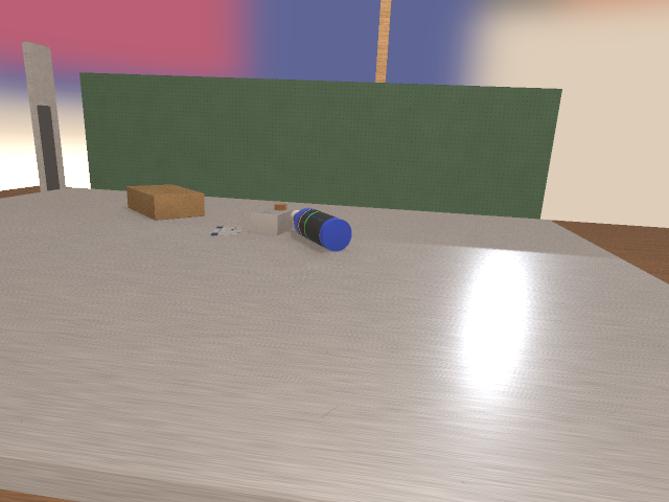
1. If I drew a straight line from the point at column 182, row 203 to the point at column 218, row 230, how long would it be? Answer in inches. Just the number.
6.6
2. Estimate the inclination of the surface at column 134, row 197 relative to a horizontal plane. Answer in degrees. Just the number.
90
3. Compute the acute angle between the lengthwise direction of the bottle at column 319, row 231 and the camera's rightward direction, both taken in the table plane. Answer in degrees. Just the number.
61
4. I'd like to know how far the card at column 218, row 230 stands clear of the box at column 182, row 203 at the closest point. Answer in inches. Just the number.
4.9
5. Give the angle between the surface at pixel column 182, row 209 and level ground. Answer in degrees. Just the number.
90
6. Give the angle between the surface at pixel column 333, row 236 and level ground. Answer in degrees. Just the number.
90
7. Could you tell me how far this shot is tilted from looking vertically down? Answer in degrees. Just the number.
75
